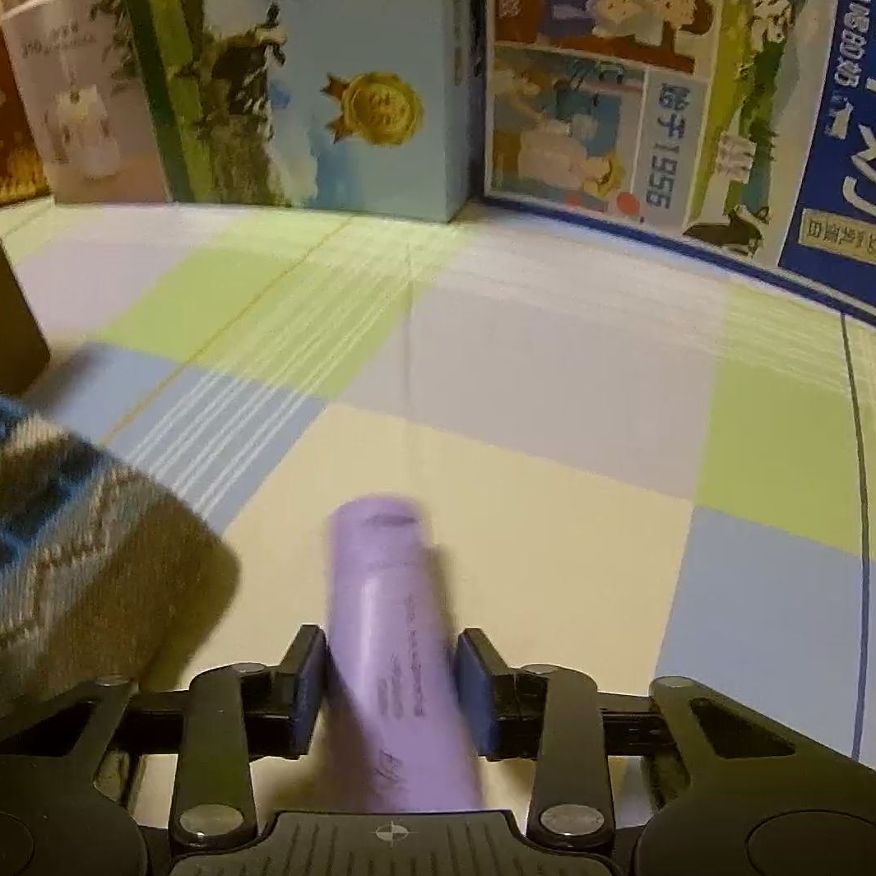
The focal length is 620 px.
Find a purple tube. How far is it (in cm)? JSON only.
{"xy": [399, 737], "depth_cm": 11.8}
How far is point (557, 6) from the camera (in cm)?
23.6
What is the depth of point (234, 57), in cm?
28.1
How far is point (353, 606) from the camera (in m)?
0.139
